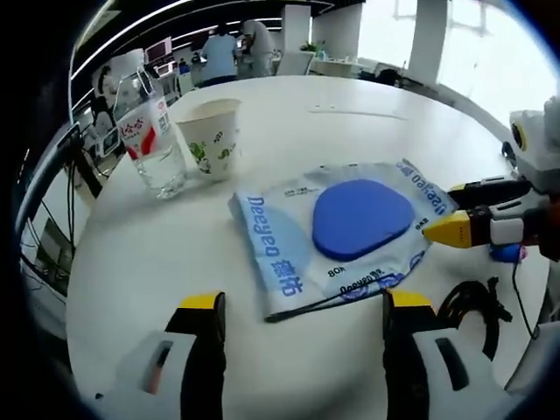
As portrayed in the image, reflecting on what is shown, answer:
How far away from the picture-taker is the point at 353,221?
0.152 metres

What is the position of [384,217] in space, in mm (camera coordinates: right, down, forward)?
(80, 2, 157)

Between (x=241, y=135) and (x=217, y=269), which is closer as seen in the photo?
(x=217, y=269)

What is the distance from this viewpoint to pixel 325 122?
31.2 cm

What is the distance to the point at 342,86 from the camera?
1.914 ft

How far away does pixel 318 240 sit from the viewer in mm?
142

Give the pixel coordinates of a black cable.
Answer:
(468,305)

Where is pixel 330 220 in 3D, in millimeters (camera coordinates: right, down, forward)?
(28, 4, 153)

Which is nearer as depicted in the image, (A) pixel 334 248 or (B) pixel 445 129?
(A) pixel 334 248

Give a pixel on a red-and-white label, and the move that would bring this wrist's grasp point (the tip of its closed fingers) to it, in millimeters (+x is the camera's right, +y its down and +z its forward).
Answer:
(153, 146), offset (-137, -118, 7)

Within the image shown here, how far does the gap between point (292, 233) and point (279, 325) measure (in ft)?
0.238

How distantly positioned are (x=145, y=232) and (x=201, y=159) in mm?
103

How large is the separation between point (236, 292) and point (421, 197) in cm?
20.7

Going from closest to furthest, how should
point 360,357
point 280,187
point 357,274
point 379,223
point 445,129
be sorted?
point 360,357, point 357,274, point 379,223, point 280,187, point 445,129

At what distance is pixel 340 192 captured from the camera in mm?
173

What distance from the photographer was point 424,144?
0.967 ft

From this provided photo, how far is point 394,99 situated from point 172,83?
2.648 m

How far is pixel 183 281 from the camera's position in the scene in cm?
12.6

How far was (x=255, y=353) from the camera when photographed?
0.096 metres
